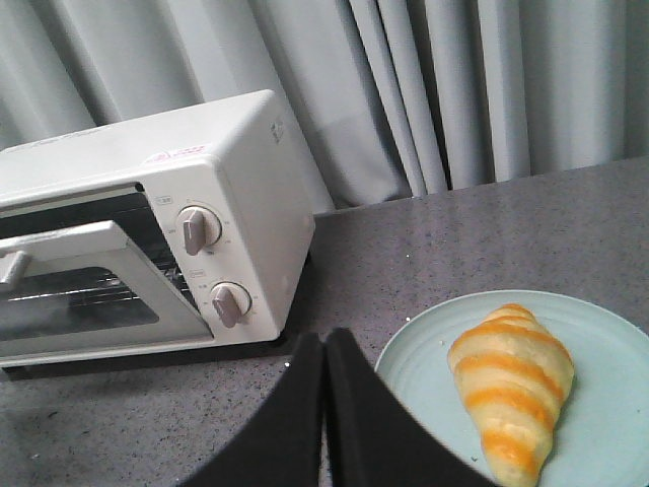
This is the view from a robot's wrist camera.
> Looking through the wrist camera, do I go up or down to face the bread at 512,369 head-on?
Down
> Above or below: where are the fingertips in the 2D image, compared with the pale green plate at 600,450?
Above
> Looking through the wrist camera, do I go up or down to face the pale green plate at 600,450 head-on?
Down
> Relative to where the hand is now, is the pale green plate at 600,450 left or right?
Right
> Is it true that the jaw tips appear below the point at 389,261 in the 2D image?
Yes
